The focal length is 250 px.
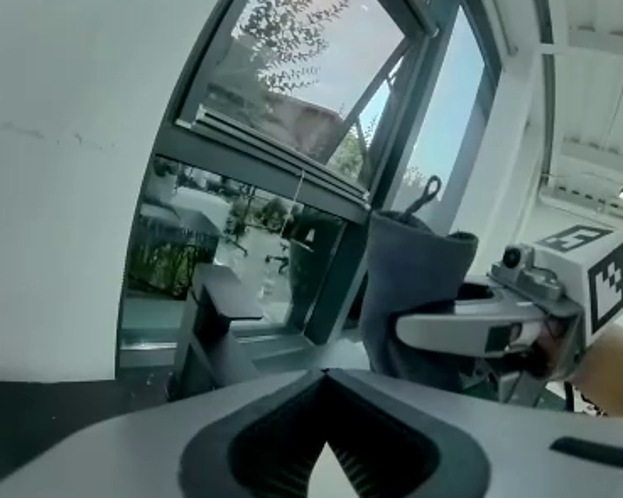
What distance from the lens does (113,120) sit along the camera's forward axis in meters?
0.20

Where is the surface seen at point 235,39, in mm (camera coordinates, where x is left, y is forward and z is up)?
(185, 490, 493)

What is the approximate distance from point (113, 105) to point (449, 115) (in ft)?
5.31

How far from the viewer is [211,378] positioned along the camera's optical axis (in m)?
0.21

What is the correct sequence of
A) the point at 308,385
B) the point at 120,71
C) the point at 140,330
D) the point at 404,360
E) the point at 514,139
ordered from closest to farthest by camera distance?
the point at 308,385
the point at 404,360
the point at 120,71
the point at 140,330
the point at 514,139

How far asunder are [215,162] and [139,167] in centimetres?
33.7

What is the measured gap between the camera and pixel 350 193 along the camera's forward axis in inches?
34.20

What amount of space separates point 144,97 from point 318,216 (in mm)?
824

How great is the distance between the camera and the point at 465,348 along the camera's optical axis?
0.14m

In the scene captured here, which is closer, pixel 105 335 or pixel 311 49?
pixel 105 335

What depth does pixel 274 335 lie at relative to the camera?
3.504ft

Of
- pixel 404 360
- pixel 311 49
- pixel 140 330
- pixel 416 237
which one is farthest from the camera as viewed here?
pixel 140 330

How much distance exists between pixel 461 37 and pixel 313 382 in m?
1.81

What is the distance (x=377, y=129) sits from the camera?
90.8cm

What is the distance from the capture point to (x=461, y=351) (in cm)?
14.3

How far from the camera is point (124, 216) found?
0.24 meters

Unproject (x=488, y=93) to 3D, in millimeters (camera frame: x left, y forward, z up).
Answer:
(-1286, 1446, 1139)

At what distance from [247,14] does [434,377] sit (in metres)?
0.77

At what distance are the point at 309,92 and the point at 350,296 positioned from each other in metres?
0.77

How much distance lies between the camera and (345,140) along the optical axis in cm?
83.1

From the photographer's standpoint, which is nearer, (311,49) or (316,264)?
(311,49)

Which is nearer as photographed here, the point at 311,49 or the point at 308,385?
the point at 308,385

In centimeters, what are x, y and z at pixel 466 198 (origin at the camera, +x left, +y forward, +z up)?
(-99.7, 146.3, 32.6)
